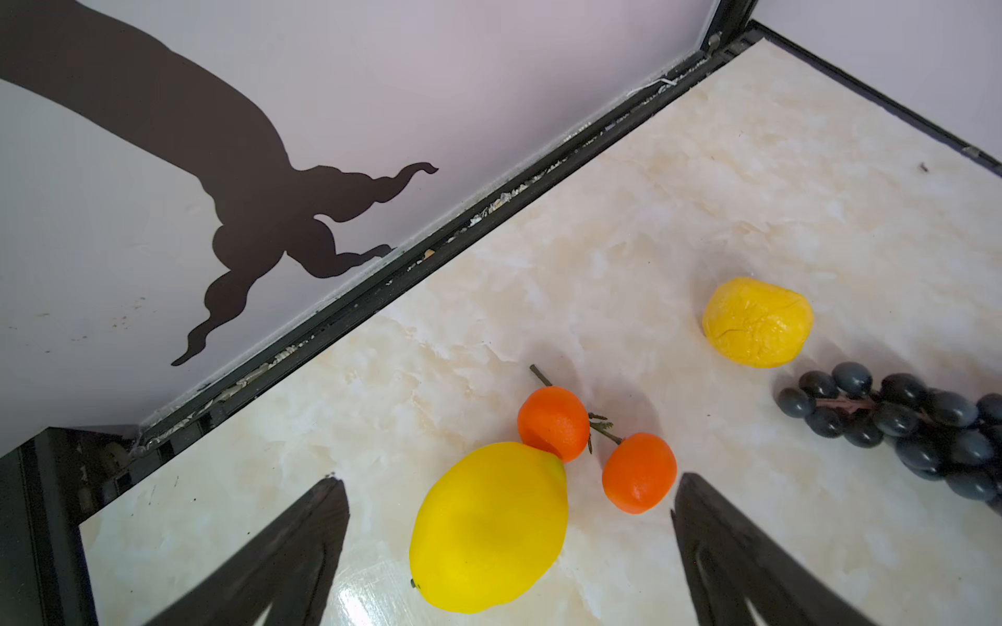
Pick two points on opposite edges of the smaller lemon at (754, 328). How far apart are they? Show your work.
Real span ≈ 4.9 cm
Opposite edges: (743, 364), (769, 283)
Span in the image = sqrt((769 - 743)^2 + (364 - 283)^2) = 85 px
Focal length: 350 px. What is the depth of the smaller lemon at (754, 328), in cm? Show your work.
Depth = focal length * real span / span in the image = 350 * 4.9 / 85 = 20.2 cm
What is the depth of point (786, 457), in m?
0.219
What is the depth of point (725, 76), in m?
0.349
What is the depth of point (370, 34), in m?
0.198
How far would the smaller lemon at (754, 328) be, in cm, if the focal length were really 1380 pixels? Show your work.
Depth = focal length * real span / span in the image = 1380 * 4.9 / 85 = 79.6 cm
